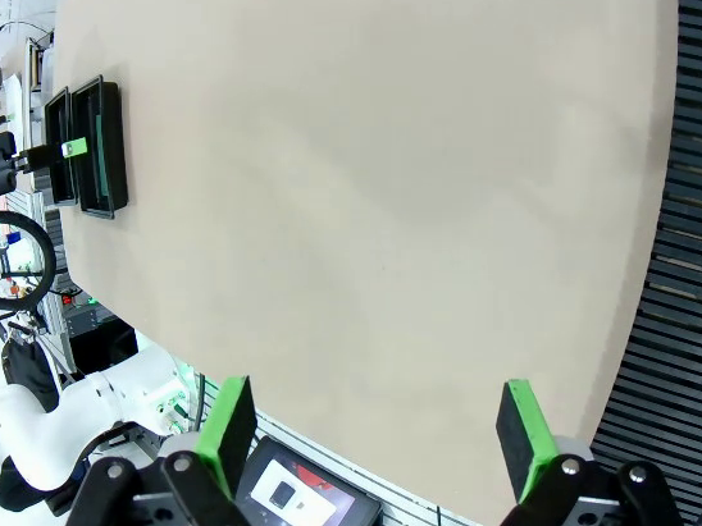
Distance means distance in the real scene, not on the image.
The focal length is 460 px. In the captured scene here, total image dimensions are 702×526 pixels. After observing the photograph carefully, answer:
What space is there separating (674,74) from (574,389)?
19.9 cm

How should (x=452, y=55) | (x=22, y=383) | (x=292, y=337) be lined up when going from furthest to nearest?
(x=22, y=383) > (x=292, y=337) > (x=452, y=55)

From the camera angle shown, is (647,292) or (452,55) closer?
(647,292)

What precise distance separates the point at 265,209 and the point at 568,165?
254mm

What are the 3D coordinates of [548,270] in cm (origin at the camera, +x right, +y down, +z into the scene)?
(11.8, 0.5, 25.6)

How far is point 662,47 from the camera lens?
7.16 inches

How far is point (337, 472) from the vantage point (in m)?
0.653

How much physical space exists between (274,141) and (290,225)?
7.2cm

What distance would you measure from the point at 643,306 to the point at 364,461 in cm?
28.8

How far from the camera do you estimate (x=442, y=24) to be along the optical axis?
25.6 cm

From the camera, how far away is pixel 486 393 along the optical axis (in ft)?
0.995

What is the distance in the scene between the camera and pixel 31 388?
1.547 meters

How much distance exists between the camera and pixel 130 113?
514 mm

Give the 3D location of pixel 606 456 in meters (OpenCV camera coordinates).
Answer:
(0.157, 0.120, 0.235)

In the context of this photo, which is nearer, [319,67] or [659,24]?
[659,24]

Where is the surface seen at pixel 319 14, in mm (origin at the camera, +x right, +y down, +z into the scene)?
(-25, -187, 309)

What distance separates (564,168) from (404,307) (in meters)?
0.151

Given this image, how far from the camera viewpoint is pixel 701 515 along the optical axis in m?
0.192

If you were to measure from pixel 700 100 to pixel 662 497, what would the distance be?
0.611ft

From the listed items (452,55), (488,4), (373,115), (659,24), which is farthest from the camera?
(373,115)

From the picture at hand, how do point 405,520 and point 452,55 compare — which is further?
point 405,520

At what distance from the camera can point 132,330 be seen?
2514 millimetres

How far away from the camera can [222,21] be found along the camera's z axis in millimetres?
375
